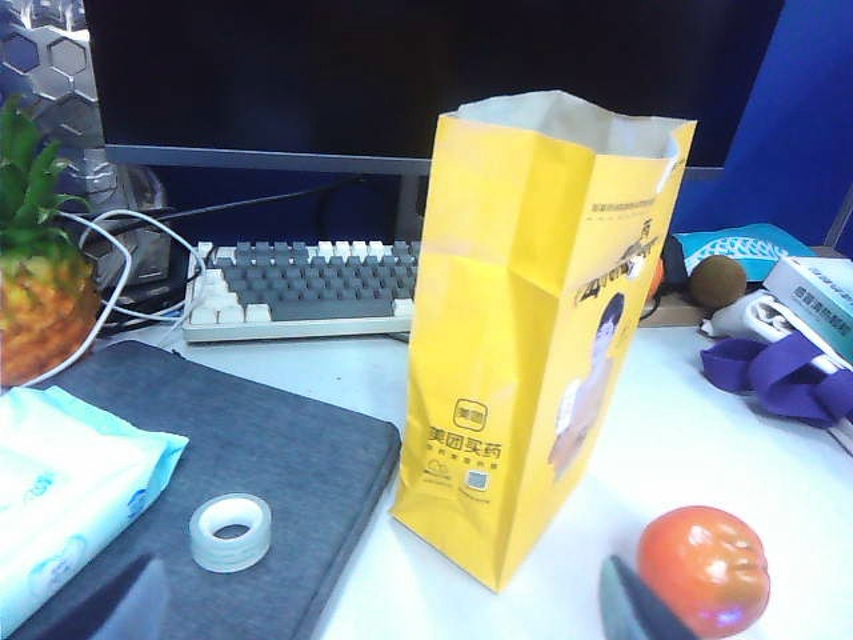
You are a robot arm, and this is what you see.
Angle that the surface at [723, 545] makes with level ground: 10 degrees
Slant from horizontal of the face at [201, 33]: 89 degrees
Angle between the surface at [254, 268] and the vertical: 81 degrees
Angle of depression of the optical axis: 31 degrees
